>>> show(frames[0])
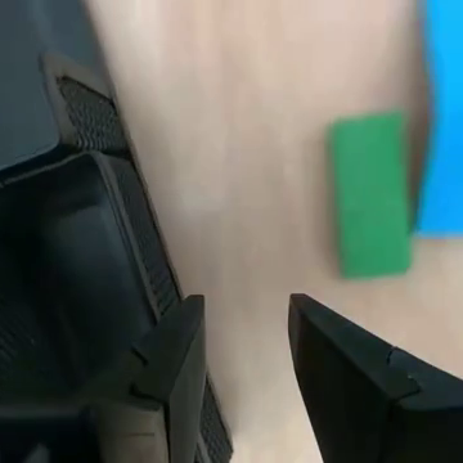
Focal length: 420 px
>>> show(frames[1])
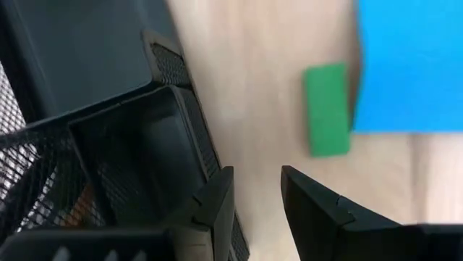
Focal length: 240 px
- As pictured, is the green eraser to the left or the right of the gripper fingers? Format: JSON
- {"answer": "right"}
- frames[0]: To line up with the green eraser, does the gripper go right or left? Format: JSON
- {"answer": "right"}
